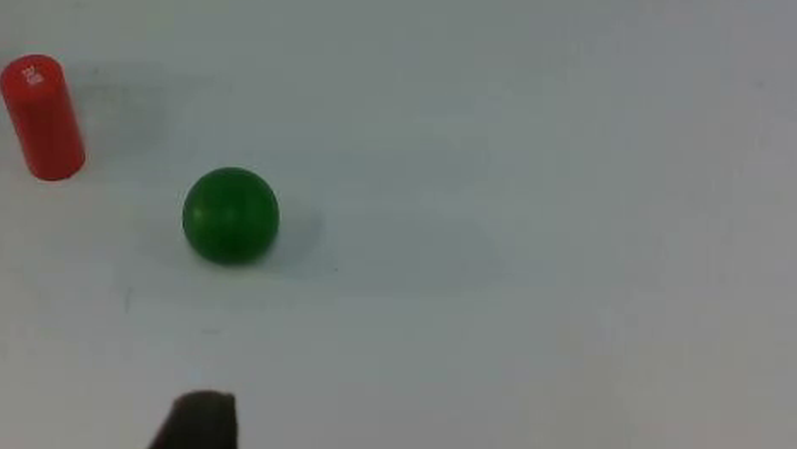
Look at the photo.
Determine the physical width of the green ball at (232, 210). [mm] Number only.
42
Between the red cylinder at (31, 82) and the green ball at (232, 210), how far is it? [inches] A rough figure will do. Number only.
4
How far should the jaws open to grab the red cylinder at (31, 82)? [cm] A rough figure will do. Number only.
3
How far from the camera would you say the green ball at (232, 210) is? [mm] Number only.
449
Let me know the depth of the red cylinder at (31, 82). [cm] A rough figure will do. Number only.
47
